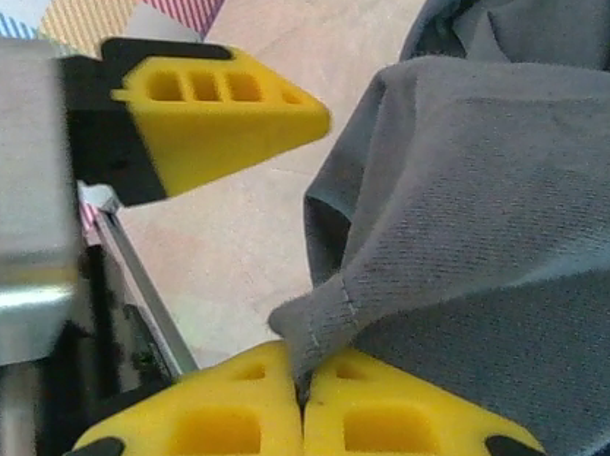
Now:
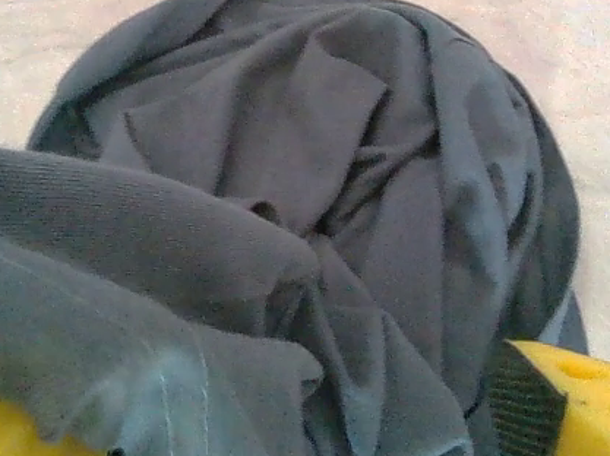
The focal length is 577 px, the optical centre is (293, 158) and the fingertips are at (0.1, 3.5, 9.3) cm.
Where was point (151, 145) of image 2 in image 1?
[520, 44]
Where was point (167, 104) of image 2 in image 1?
out of view
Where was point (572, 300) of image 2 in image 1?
out of view
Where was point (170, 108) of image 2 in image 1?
out of view
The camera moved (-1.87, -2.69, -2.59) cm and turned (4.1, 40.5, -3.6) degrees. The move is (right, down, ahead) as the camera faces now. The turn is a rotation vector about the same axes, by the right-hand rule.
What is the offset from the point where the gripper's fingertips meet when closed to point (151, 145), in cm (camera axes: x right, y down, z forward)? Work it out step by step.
In image 1: (520, 44)
Lens distortion: small
Corrected for the turn = (520, 44) rotated by (-4.1, -40.5, 3.6) degrees = (99, 91)
Shift in y = 91 - 145 = -54 px
Pixels from centre = 91 - 158 = -67 px
Depth = (focal length · move down - pixels from centre · move ahead) / shift = (577 · (-2.69) - (-67) · (-2.59)) / (-54) = (-1552.13 - 173.53) / (-54) = -1725.66 / (-54) = 32.0 cm
Right of the camera = (x - centre x) · depth / focal length = (151 - 293) · 32.0 / 577 = -7.9 cm
Down from the camera = (y - centre y) · depth / focal length = (145 - 158) · 32.0 / 577 = -0.7 cm
Offset = (right, down, depth) - fingertips = (-7.9, -0.7, 32.0) - (0.1, 3.5, 9.3) = (-8.0, -4.2, 22.7) cm
Would the fingertips close on that exact spot? no
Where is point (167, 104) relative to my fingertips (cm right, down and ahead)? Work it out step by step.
In image 1: out of view, so can't triangulate
Depth by eye ≈ 32.8 cm
Right of the camera = (x - centre x) · depth / focal length = (167 - 293) · 32.8 / 577 = -7.2 cm
Down from the camera = (y - centre y) · depth / focal length = (104 - 158) · 32.8 / 577 = -3.1 cm
Offset = (right, down, depth) - fingertips = (-7.2, -3.1, 32.8) - (0.1, 3.5, 9.3) = (-7.3, -6.6, 23.5) cm
Would the fingertips close on that exact spot? no
